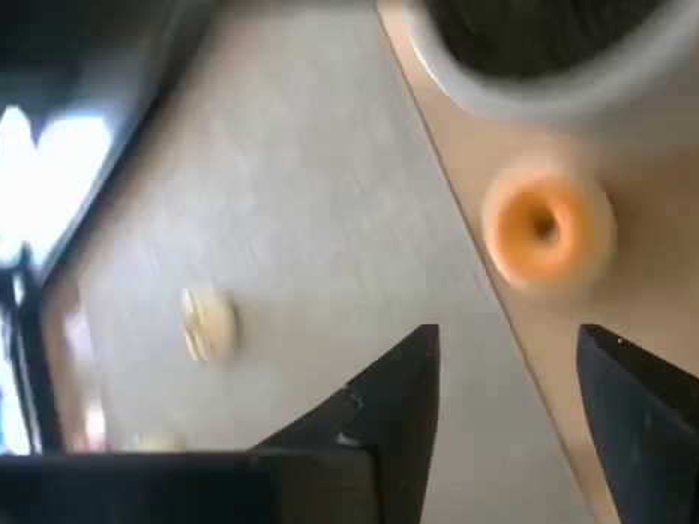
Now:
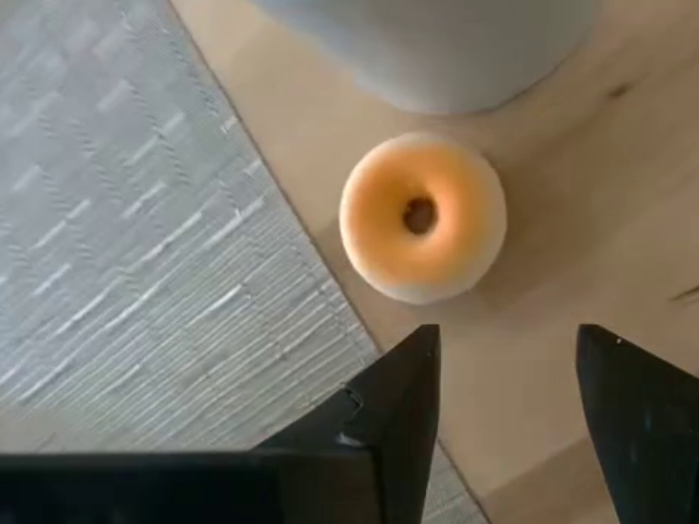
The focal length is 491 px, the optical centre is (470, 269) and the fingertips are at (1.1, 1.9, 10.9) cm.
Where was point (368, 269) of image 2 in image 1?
[503, 264]
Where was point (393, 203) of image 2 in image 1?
[527, 217]
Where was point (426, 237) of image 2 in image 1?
[548, 248]
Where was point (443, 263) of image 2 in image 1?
[557, 270]
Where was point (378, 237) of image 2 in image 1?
[512, 242]
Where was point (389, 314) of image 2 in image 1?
[517, 304]
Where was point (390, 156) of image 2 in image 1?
[527, 182]
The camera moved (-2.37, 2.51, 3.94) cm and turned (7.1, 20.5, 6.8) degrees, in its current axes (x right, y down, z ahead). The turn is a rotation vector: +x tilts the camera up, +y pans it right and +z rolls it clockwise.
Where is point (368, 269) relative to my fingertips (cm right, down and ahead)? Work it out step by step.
Match in image 1: (503, 264)
Lens distortion: small
Without the rotation = (503, 264) rotated by (-7.1, -20.5, -6.8) degrees = (326, 333)
Disparity in y = 333 − 269 = 64 px
Pixels from centre = 333 − 269 = 64 px
Depth = (focal length × move down − pixels from centre × move ahead) ÷ disparity = (491 × 2.51 − 64 × 3.94) ÷ 64 = (1232.41 − 252.16) ÷ 64 = 980.25 ÷ 64 = 15.3 cm
Right of the camera = (x − centre x) × depth ÷ focal length = (368 − 470) × 15.3 ÷ 491 = -3.2 cm
Down from the camera = (y − centre y) × depth ÷ focal length = (269 − 269) × 15.3 ÷ 491 = 0.0 cm
From the fingertips = (right, down, depth) − fingertips = (-3.2, 0.0, 15.3) − (1.1, 1.9, 10.9) = (-4.3, -1.9, 4.4) cm
If I closed now, would that point be between the fingertips? no
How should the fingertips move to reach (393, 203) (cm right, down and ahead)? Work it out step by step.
Match in image 1: (527, 217)
Lens distortion: small
Without the rotation = (527, 217) rotated by (-7.1, -20.5, -6.8) degrees = (346, 282)
Disparity in y = 282 − 203 = 79 px
Pixels from centre = 282 − 269 = 13 px
Depth = (focal length × move down − pixels from centre × move ahead) ÷ disparity = (491 × 2.51 − 13 × 3.94) ÷ 79 = (1232.41 − 51.22) ÷ 79 = 1181.19 ÷ 79 = 15.0 cm
Right of the camera = (x − centre x) × depth ÷ focal length = (393 − 470) × 15.0 ÷ 491 = -2.4 cm
Down from the camera = (y − centre y) × depth ÷ focal length = (203 − 269) × 15.0 ÷ 491 = -2.0 cm
From the fingertips = (right, down, depth) − fingertips = (-2.4, -2.0, 15.0) − (1.1, 1.9, 10.9) = (-3.5, -3.9, 4.1) cm
If I closed now, would that point be between the fingertips? no
